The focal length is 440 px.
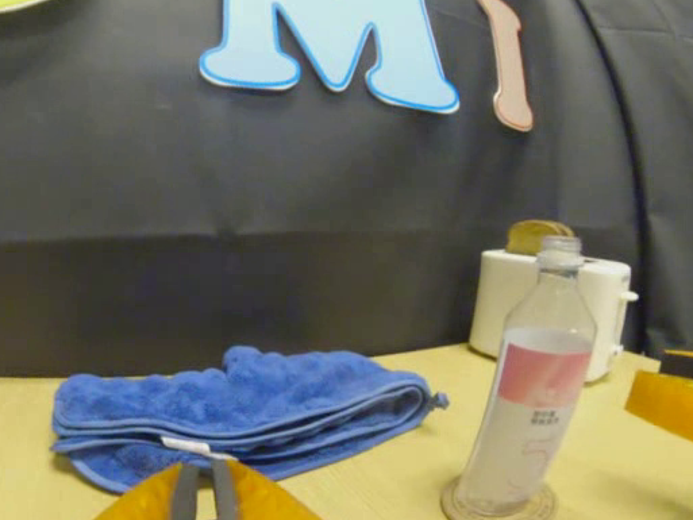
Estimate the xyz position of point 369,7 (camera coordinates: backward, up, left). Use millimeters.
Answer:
(-531, 406, -67)

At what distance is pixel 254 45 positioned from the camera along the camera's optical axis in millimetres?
466

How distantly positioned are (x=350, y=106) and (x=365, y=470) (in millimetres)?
465

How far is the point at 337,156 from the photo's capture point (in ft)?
1.720

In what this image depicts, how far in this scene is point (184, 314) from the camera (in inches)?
17.83

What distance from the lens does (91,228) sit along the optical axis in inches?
15.25

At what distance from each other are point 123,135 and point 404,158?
14.17 inches

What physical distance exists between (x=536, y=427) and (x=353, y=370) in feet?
0.794

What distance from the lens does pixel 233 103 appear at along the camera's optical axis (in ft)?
1.502

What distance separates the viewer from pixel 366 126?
54.2 cm

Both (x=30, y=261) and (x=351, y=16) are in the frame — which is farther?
(x=351, y=16)

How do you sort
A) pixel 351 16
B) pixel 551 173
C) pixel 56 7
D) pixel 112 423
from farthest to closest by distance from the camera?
pixel 551 173 > pixel 351 16 > pixel 56 7 > pixel 112 423

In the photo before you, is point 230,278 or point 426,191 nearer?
point 230,278

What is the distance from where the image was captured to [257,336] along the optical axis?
1.650 feet

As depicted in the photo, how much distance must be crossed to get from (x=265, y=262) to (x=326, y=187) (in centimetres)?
12.8

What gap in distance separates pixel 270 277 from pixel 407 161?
260 mm

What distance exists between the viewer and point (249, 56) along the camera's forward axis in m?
0.463

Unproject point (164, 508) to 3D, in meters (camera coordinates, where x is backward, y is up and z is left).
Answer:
(-0.092, -0.078, 0.044)

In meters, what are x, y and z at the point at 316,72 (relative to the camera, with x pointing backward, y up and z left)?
(-0.506, 0.269, 0.021)

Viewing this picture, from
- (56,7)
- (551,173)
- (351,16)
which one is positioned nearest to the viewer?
(56,7)

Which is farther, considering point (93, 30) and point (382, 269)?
point (382, 269)

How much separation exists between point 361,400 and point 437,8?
2.138 feet

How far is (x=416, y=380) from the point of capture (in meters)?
0.387
